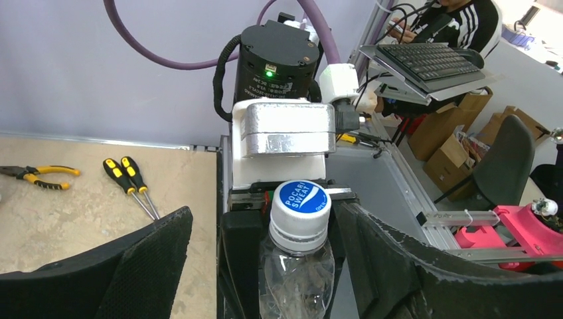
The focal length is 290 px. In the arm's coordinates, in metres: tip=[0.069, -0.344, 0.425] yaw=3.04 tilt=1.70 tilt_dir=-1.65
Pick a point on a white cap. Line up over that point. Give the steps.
White cap: at (301, 203)
Where the gripper would land: (270, 208)
Error right in the image ≈ 0.013 m
Error up in the image ≈ -0.002 m
Image right, in the arm's axes = (cos(yaw), sin(yaw)) = (cos(3.04), sin(3.04)) = (-0.995, 0.101)
Image up, in the arm's axes = (-sin(yaw), cos(yaw)) = (-0.101, -0.995)
Move = error right × image right + error up × image up = 0.013 × (-0.995, 0.101) + (-0.002) × (-0.101, -0.995) = (-0.013, 0.003) m
Target = tip + move = (0.069, -0.344) + (-0.013, 0.003) = (0.056, -0.341) m
Length of the move = √((-0.013)² + 0.003²) = 0.013 m
Lined up before moving (within 0.02 m)? 0.013 < 0.02, so yes
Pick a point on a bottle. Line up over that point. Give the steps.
Bottle: at (296, 250)
Where the gripper would land: (270, 208)
Error right in the image ≈ 0.018 m
Error up in the image ≈ -0.010 m
Image right, in the arm's axes = (cos(yaw), sin(yaw)) = (cos(3.04), sin(3.04)) = (-0.995, 0.101)
Image up, in the arm's axes = (-sin(yaw), cos(yaw)) = (-0.101, -0.995)
Move = error right × image right + error up × image up = 0.018 × (-0.995, 0.101) + (-0.010) × (-0.101, -0.995) = (-0.017, 0.012) m
Target = tip + move = (0.069, -0.344) + (-0.017, 0.012) = (0.052, -0.332) m
Length of the move = √((-0.017)² + 0.012²) = 0.021 m
Lined up before moving (within 0.02 m)? 0.021 ≥ 0.02, so no
